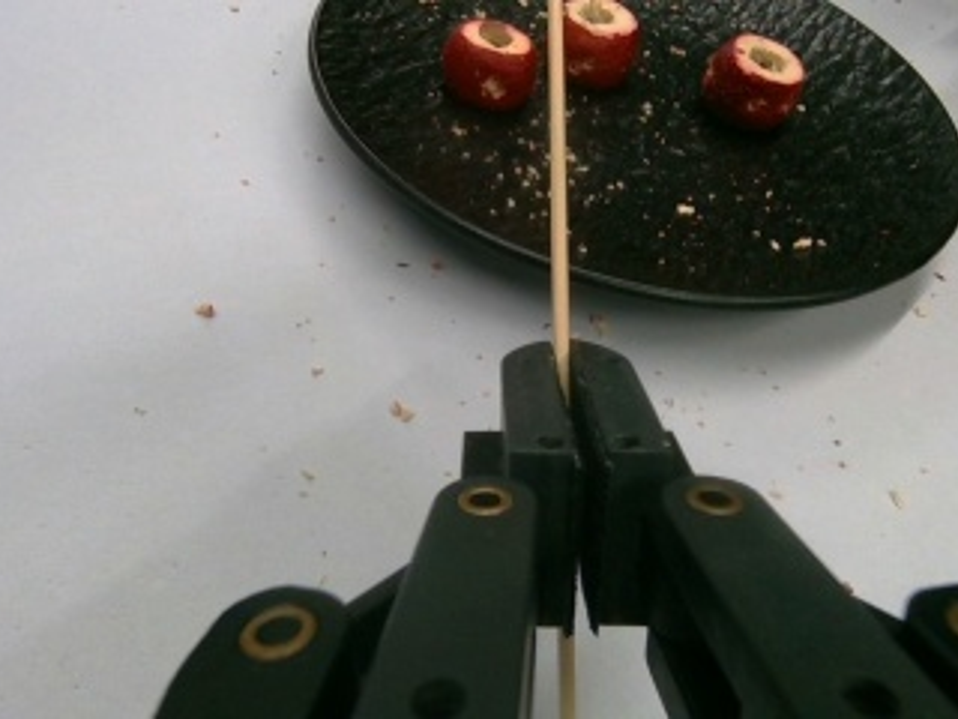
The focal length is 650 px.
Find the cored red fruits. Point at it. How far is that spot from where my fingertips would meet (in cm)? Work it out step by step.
Where the fingertips would meet: at (547, 403), depth: about 11.4 cm
Cored red fruits: at (752, 73), depth: about 20.3 cm
Forward = object depth - fingertip depth = 20.3 - 11.4 = 8.9 cm
Right of the fingertips: about 7.2 cm
Down from the fingertips: about -9.8 cm
Total distance = sqrt(forward^2 + right^2 + down^2) = sqrt(8.9^2 + 7.2^2 + (-9.8)^2) = 15.1 cm
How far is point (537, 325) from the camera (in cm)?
16.8
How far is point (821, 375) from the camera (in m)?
0.170
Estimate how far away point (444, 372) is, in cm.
15.5
